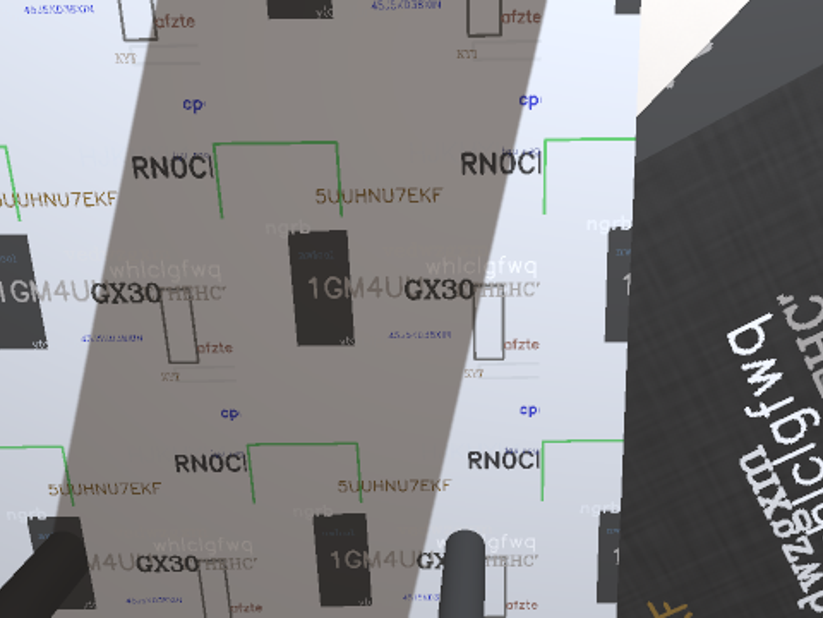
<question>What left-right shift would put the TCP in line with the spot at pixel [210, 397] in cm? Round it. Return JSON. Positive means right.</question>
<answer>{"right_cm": -4}</answer>
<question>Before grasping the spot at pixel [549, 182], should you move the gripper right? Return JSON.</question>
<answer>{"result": true}</answer>
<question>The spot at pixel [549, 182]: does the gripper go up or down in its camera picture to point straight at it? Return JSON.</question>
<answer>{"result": "up"}</answer>
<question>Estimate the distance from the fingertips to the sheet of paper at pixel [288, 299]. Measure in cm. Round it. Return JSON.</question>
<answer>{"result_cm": 9}</answer>
